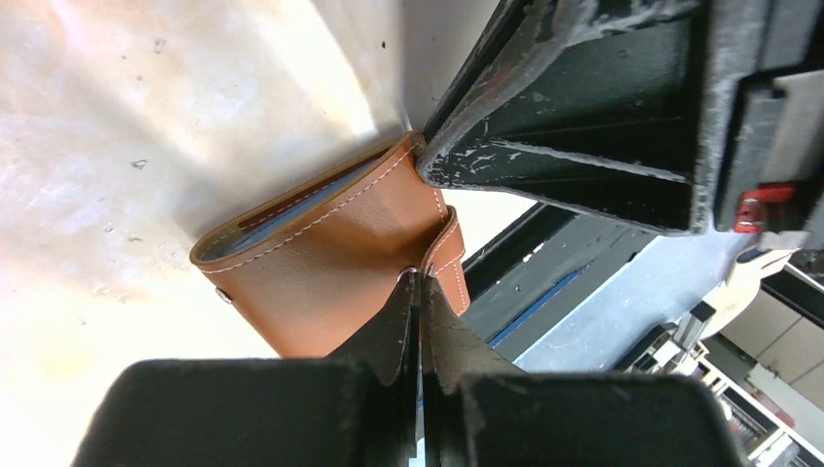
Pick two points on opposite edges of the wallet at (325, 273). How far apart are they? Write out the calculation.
Actual span: about 7.8 cm
Edge pixels: (241, 312), (456, 213)
Apparent span = sqrt((456 - 241)^2 + (312 - 213)^2) = 237 px
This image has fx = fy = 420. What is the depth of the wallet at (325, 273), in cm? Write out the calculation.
Distance = focal length * actual span / apparent span = 420 * 7.8 / 237 = 13.8 cm
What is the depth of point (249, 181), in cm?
11.9
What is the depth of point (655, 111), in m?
0.086
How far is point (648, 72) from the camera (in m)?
0.078
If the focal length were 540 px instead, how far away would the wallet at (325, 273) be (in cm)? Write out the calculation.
Distance = focal length * actual span / apparent span = 540 * 7.8 / 237 = 17.8 cm
